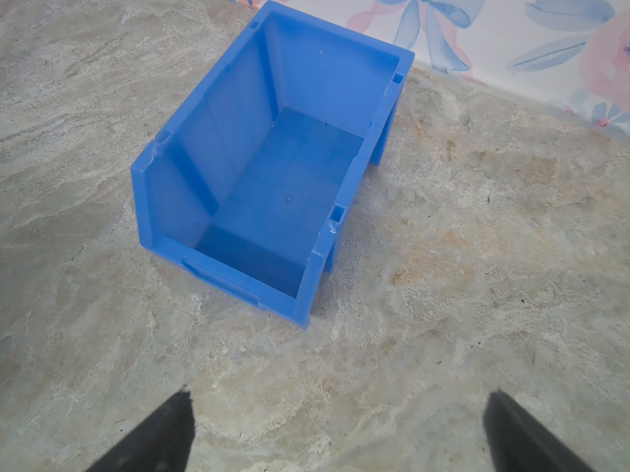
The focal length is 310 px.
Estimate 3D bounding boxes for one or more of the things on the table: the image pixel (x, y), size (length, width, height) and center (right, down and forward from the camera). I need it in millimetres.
1. blue plastic bin: [249, 187]; [235, 155, 113]; [-23, -61, 297] mm

